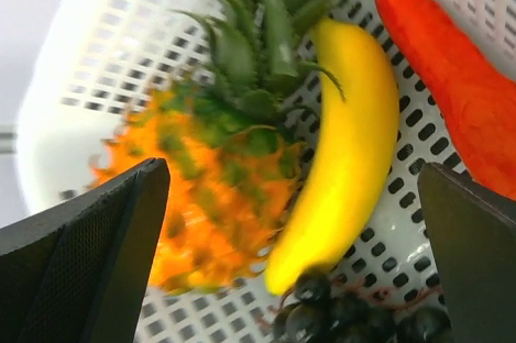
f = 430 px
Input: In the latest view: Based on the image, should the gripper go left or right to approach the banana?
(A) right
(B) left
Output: A
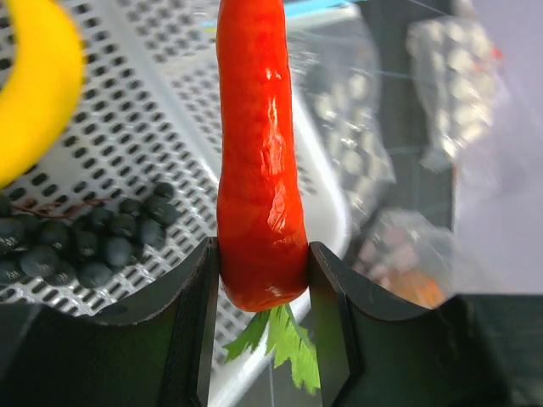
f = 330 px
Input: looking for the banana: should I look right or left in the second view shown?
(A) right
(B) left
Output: B
